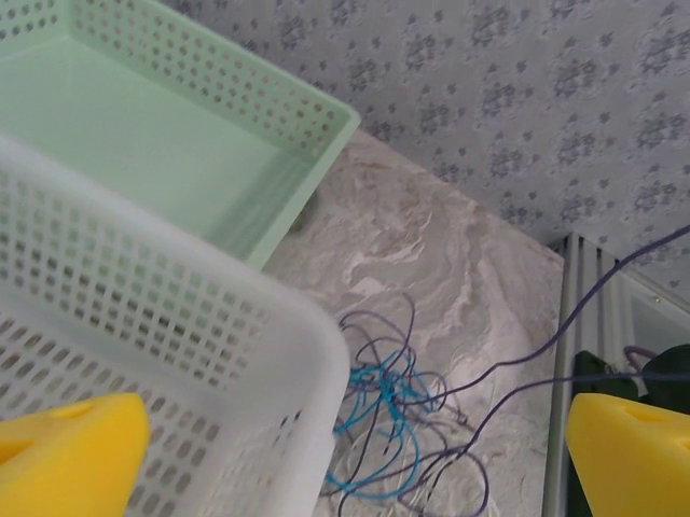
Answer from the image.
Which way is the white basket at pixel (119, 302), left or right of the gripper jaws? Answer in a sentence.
I'm going with left.
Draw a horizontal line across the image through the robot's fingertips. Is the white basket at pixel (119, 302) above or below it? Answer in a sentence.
The white basket at pixel (119, 302) appears above the robot's fingertips in the image.
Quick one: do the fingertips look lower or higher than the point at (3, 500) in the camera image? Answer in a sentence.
In the camera image, the fingertips appear higher than the point at (3, 500).
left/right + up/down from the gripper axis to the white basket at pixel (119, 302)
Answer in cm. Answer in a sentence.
It's 14.1 cm to the left and 6.0 cm down.
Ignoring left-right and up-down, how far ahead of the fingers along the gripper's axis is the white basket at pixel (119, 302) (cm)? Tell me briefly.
14.5 cm in the pointing direction.
